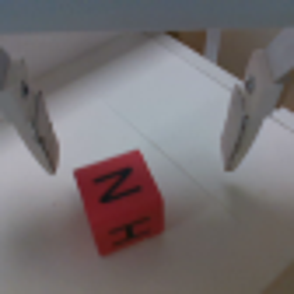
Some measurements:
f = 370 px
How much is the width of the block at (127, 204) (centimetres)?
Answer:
It's about 2.9 centimetres across.
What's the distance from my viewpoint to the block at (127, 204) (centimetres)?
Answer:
Its depth is about 15.5 centimetres.
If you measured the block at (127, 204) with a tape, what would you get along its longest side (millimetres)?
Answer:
42 millimetres end to end.
